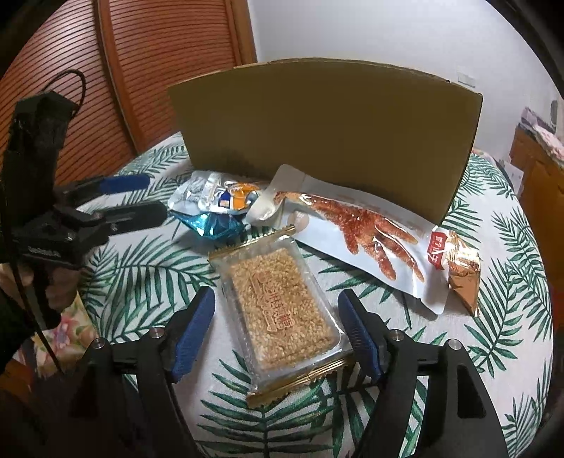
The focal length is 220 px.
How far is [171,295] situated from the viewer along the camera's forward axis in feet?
0.469

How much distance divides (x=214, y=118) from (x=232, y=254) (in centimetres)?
15.3

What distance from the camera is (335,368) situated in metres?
0.091

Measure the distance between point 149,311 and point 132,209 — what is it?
7.5cm

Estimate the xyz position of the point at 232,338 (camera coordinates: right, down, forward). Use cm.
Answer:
(-2.7, 6.3, 11.8)

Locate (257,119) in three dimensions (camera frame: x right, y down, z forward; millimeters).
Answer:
(-17, -103, 175)

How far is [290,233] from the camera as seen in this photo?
144 millimetres

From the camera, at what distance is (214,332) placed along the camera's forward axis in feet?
0.399

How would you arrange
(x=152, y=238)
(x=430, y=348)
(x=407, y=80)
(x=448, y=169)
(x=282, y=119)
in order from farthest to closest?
(x=152, y=238) → (x=282, y=119) → (x=448, y=169) → (x=407, y=80) → (x=430, y=348)

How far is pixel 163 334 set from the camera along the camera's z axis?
0.221 feet

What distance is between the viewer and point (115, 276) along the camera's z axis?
6.27 inches

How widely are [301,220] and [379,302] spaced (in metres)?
0.082

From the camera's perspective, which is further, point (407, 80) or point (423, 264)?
point (423, 264)

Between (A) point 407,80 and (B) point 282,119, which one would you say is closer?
(A) point 407,80

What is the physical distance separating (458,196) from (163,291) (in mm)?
311

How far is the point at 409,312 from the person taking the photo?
0.372ft

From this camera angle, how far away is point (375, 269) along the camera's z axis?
0.426 ft
